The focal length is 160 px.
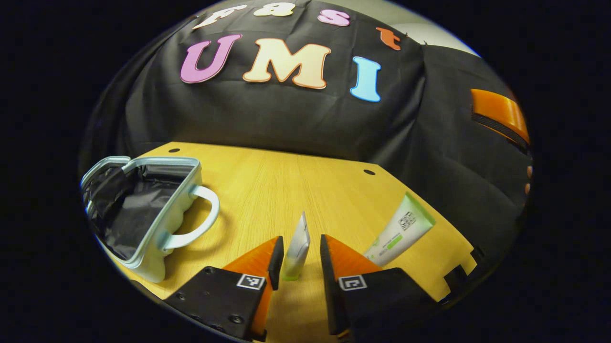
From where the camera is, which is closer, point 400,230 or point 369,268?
point 369,268

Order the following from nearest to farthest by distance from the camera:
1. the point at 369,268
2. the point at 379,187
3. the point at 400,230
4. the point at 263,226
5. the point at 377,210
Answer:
the point at 369,268 < the point at 400,230 < the point at 263,226 < the point at 377,210 < the point at 379,187

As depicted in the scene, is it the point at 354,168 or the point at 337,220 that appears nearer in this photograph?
the point at 337,220

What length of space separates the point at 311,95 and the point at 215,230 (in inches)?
24.69

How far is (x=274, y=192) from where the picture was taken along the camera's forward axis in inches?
14.12

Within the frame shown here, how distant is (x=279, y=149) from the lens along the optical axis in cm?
68.3

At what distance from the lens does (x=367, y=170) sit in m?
0.66

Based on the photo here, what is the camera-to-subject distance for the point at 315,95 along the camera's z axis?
22.31 inches

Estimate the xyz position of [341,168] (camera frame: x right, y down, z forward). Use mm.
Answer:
(150, -24, 618)

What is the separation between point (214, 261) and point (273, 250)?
4.96 inches

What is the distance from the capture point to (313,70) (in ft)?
1.65

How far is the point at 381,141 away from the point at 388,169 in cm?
20.2

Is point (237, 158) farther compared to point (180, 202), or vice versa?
point (237, 158)

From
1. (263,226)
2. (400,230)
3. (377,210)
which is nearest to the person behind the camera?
(400,230)

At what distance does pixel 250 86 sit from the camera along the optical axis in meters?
0.51

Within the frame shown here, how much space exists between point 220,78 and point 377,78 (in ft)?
2.35

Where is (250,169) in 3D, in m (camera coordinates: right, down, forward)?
(-0.169, -0.015, 0.454)

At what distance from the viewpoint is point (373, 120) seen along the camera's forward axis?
0.65 m

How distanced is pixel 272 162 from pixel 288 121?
0.740 feet

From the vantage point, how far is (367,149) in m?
0.73

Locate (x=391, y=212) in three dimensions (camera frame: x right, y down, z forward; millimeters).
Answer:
(237, 120, 359)

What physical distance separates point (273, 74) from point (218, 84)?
24.9cm

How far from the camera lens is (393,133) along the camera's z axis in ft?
2.29
